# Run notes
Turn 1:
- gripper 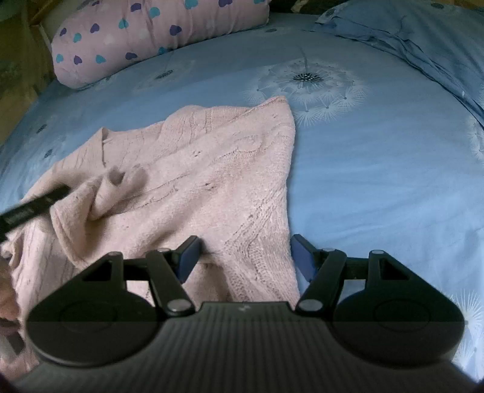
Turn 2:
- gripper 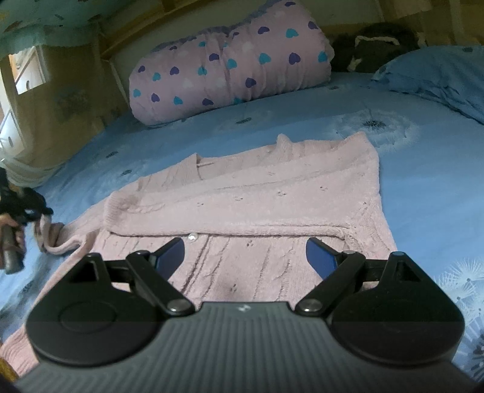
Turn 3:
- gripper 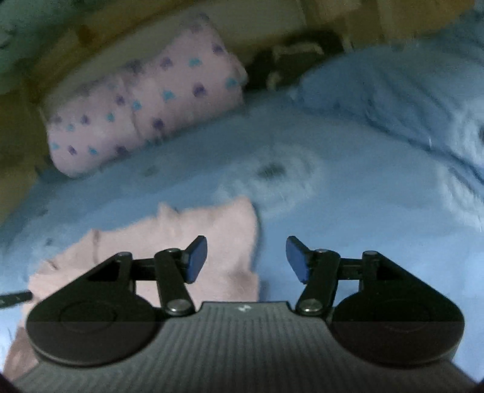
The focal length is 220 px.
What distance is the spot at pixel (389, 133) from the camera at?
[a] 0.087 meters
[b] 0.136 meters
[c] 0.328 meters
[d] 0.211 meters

c

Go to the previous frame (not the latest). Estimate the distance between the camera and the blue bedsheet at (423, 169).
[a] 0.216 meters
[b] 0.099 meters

a

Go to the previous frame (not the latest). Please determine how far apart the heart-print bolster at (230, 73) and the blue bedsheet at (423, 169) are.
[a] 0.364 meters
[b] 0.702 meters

b

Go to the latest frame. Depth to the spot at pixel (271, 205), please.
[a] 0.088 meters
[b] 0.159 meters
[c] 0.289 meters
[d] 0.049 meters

c

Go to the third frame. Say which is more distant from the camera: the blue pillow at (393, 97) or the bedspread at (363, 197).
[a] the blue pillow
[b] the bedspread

a

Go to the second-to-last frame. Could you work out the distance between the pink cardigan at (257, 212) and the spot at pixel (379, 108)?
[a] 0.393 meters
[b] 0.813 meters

a

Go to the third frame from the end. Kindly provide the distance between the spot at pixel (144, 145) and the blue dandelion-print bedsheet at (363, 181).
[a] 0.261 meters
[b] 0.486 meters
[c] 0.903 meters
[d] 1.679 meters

a

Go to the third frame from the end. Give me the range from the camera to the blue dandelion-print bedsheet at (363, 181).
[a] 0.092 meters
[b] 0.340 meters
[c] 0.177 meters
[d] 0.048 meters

c

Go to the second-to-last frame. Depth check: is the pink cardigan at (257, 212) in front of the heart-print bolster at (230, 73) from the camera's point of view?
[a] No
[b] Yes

b

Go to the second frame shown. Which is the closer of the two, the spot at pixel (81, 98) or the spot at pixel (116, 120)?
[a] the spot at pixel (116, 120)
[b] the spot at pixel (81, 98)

b

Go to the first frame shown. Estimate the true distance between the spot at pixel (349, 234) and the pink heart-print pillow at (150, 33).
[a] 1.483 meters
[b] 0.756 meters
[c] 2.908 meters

b

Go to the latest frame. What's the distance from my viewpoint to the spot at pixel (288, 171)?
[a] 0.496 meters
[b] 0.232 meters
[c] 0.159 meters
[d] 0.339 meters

d

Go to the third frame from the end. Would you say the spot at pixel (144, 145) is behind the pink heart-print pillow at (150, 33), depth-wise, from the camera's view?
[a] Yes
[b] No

b

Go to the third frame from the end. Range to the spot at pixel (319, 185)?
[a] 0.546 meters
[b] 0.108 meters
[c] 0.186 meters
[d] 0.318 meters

c

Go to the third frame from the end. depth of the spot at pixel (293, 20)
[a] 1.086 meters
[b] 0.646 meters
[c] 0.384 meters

b

